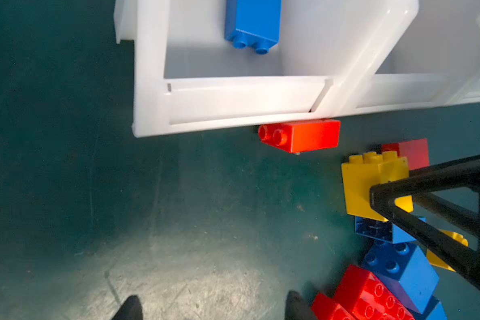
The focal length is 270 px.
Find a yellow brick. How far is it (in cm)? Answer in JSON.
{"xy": [372, 169], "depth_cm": 19.9}
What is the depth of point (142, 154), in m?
0.15
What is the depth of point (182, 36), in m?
0.16
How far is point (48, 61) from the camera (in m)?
0.14
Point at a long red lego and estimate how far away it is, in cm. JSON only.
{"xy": [361, 295], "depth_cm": 19.7}
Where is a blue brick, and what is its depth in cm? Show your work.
Pixel: (253, 11)
Endpoints: (226, 7), (280, 11)
Span in the image = sqrt((280 - 226)^2 + (11 - 7)^2) = 54 px
True span: about 3.5 cm
Distance from the camera = focal length * true span / span in the image = 270 * 3.5 / 54 = 17.5 cm
